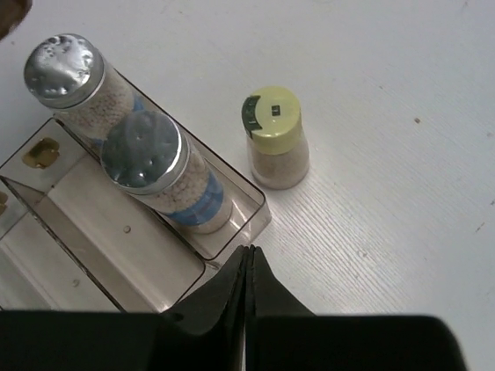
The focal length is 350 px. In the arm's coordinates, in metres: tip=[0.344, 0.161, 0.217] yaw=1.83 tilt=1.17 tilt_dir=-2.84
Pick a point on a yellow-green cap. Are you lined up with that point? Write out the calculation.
Yellow-green cap: at (272, 109)
Where the gripper would land if lowered straight down: (278, 289)
Offset right in the picture ≈ 0.003 m
Offset up in the picture ≈ 0.132 m
Picture right, in the arm's axes = (cos(yaw), sin(yaw)) = (cos(1.83), sin(1.83)) = (-0.256, 0.967)
Picture up, in the arm's axes = (-sin(yaw), cos(yaw)) = (-0.967, -0.256)
Move = offset right × picture right + offset up × picture up = 0.003 × (-0.256, 0.967) + 0.132 × (-0.967, -0.256) = (-0.128, -0.031) m
New position = tip + move = (0.344, 0.161) + (-0.128, -0.031) = (0.216, 0.130) m
Distance to move = √((-0.128)² + (-0.031)²) = 0.132 m
Lined up (within 0.02 m)? 0.132 ≥ 0.02, so no
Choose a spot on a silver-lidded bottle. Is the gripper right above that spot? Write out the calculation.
Silver-lidded bottle: at (151, 158)
Where the gripper would land if lowered straight down: (278, 289)
Offset right in the picture ≈ -0.072 m
Offset up in the picture ≈ 0.071 m
Picture right, in the arm's axes = (cos(yaw), sin(yaw)) = (cos(1.83), sin(1.83)) = (-0.256, 0.967)
Picture up, in the arm's axes = (-sin(yaw), cos(yaw)) = (-0.967, -0.256)
Move = offset right × picture right + offset up × picture up = -0.072 × (-0.256, 0.967) + 0.071 × (-0.967, -0.256) = (-0.050, -0.088) m
New position = tip + move = (0.344, 0.161) + (-0.050, -0.088) = (0.294, 0.073) m
Distance to move = √((-0.050)² + (-0.088)²) = 0.101 m
Lined up (within 0.02 m)? 0.101 ≥ 0.02, so no
